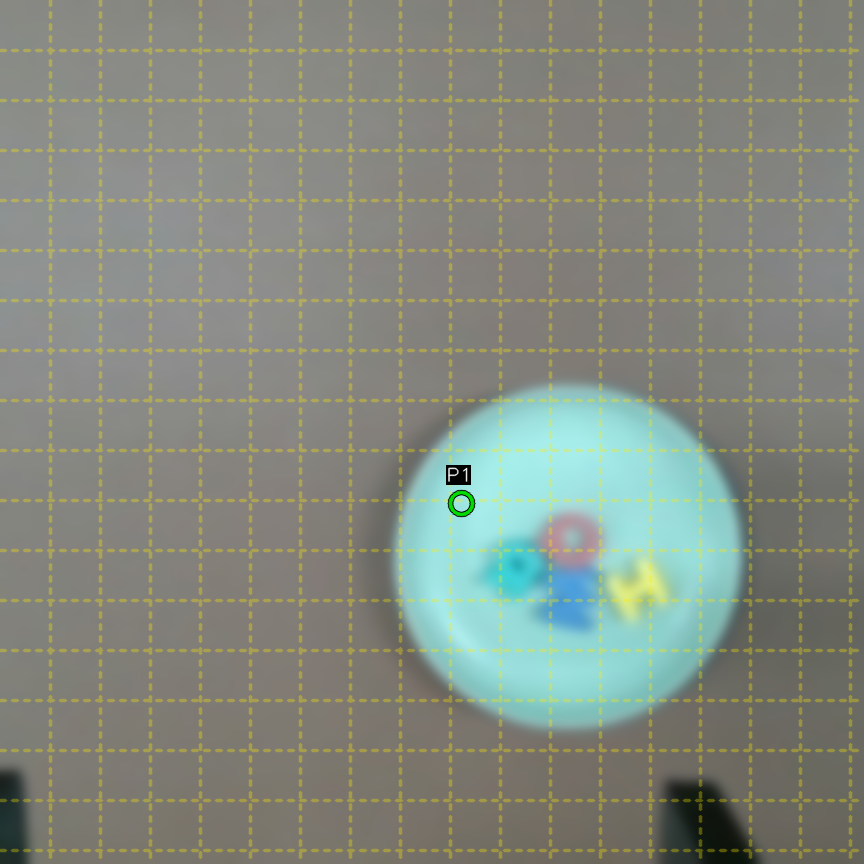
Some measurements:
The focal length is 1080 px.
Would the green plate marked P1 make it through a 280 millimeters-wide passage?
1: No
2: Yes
2

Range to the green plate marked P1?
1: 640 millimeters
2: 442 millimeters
1

